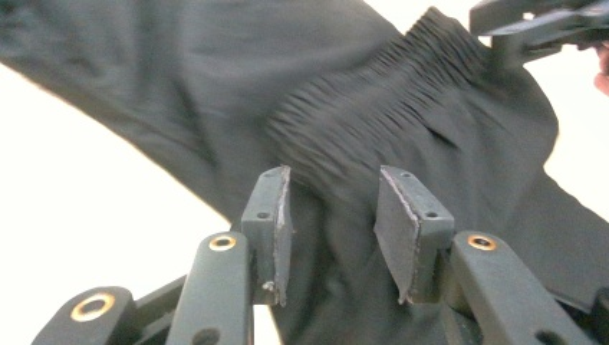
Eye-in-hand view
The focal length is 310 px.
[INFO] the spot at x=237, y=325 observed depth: 4.7 cm
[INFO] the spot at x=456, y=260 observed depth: 6.4 cm
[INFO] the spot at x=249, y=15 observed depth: 21.4 cm
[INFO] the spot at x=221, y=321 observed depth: 4.8 cm
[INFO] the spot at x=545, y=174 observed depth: 22.1 cm
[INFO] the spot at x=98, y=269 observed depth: 13.4 cm
